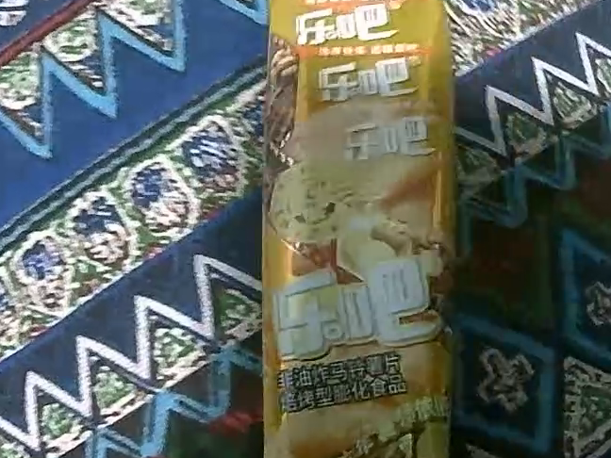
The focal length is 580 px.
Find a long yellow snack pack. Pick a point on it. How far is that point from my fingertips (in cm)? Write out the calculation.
Where the fingertips would meet: pixel (347, 439), depth ~ 13.1 cm
Long yellow snack pack: pixel (360, 174), depth ~ 10.2 cm
Forward = object depth - fingertip depth = 10.2 - 13.1 = -2.9 cm
Right of the fingertips ~ 0.2 cm
Down from the fingertips ~ -5.5 cm
Distance = sqrt(forward**2 + right**2 + down**2) = sqrt((-2.9)**2 + 0.2**2 + (-5.5)**2) = 6.2 cm
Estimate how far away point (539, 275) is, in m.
0.140
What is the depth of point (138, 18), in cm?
14.4
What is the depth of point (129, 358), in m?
0.134
